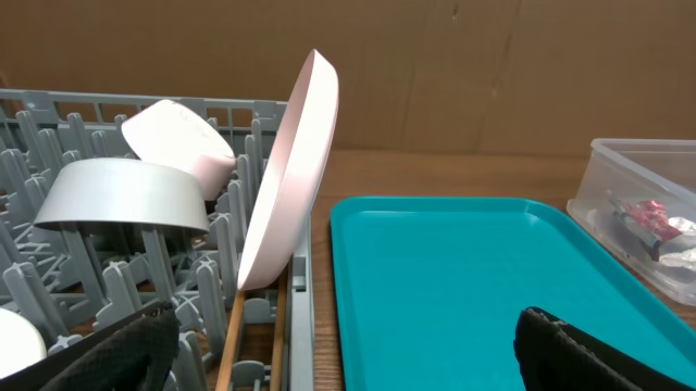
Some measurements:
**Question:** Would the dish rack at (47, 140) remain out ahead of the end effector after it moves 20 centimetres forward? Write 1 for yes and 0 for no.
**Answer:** 1

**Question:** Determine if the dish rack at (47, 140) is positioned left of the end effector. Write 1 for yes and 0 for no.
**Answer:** 1

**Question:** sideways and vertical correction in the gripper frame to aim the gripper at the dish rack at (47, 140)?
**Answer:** left 33.2 centimetres / down 4.2 centimetres

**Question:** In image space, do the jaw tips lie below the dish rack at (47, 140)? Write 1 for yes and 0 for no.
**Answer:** 1

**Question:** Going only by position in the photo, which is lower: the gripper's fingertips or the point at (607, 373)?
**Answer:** the point at (607, 373)

